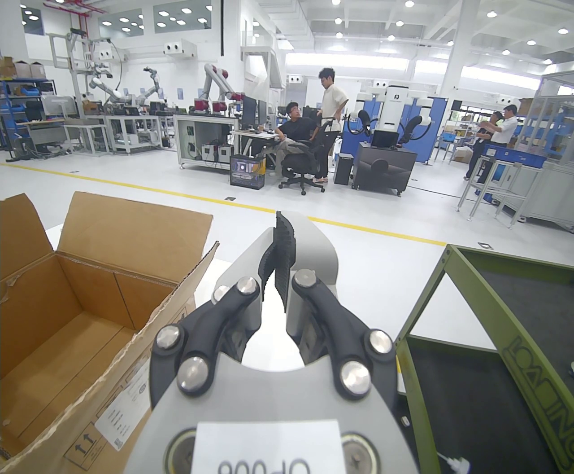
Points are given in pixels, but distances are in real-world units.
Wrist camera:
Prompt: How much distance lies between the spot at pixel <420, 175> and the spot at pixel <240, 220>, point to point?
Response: 15.2 feet

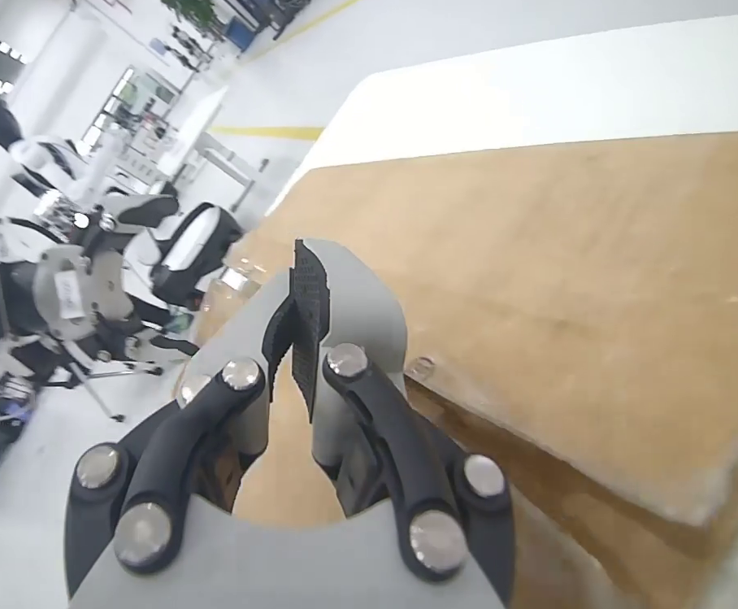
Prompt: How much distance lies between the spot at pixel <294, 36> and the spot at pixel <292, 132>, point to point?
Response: 6.8 feet

